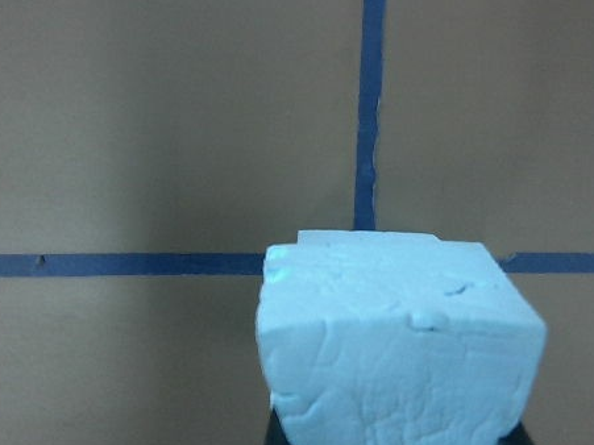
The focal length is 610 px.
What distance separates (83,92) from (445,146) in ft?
0.512

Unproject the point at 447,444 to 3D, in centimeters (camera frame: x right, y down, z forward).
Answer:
(3.4, 5.0, 13.8)

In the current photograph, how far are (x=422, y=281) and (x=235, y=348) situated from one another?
14.8 centimetres

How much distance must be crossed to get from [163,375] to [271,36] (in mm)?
157

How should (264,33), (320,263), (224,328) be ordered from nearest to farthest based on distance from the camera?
(320,263)
(264,33)
(224,328)

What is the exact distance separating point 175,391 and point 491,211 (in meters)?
0.165

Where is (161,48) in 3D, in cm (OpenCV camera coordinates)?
(-5.6, -7.3, 25.8)

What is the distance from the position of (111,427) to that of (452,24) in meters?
0.235

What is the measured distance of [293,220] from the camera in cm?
27.1

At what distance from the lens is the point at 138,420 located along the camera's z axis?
28.5cm

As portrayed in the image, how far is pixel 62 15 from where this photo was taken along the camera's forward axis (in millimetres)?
256

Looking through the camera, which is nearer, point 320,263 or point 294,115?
point 320,263

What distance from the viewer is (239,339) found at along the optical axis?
0.916ft

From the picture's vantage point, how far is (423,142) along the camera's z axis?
0.266 metres

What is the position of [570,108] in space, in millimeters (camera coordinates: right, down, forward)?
(122, -51, 264)

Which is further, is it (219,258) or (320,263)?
(219,258)

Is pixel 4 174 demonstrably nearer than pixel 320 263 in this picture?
No

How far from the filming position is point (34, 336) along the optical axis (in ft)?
0.910

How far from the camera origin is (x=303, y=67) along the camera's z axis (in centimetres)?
26.0

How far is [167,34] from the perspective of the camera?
0.257 meters

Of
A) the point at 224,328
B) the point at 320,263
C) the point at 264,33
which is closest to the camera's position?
the point at 320,263

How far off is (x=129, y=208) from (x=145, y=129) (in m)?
0.035

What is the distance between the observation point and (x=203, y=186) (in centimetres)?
26.8
